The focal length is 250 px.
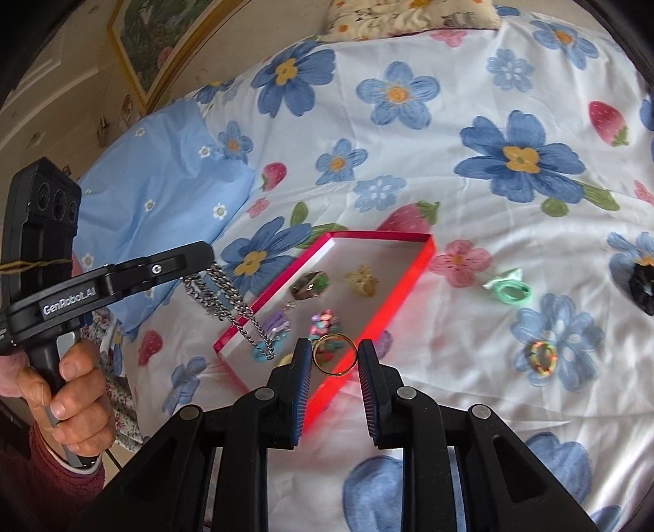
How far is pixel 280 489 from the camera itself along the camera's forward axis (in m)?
0.16

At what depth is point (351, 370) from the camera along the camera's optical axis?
234mm

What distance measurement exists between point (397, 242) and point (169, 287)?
60.2 cm

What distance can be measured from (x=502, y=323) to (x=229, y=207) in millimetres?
749

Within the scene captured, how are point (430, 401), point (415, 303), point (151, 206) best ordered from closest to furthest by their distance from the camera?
point (430, 401) < point (415, 303) < point (151, 206)

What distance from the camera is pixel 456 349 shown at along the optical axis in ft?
0.70

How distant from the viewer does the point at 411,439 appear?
59 mm

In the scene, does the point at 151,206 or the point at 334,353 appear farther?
the point at 151,206

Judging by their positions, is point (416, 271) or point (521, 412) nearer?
point (521, 412)

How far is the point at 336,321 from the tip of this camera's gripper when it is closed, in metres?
0.17

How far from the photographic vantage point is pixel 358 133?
52.4 centimetres

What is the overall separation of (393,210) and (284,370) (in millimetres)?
404

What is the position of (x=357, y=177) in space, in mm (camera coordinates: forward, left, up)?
(539, -57, 234)

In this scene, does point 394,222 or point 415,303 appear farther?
point 394,222

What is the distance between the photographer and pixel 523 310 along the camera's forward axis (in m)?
0.20

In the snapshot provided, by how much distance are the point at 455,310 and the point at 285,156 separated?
63.5 centimetres

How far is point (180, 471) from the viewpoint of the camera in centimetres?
4.3

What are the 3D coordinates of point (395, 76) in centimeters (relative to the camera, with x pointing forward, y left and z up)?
(40.2, -13.9, 44.5)

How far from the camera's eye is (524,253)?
24.0 centimetres

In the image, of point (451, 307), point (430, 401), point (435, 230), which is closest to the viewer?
point (430, 401)

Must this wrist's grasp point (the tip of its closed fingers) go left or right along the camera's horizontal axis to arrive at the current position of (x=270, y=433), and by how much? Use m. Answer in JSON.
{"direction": "left", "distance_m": 0.021}

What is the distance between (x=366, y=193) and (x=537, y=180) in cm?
35.0

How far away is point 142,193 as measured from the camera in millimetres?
651

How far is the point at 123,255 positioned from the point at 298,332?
0.70 meters

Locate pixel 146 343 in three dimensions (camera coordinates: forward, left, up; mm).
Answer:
(458, 432, -147)

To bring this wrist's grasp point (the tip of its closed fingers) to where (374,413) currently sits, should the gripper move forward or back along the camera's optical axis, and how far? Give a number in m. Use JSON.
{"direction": "back", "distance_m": 0.055}

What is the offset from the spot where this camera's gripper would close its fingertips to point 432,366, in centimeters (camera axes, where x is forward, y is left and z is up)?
(8.2, -9.2, -4.3)
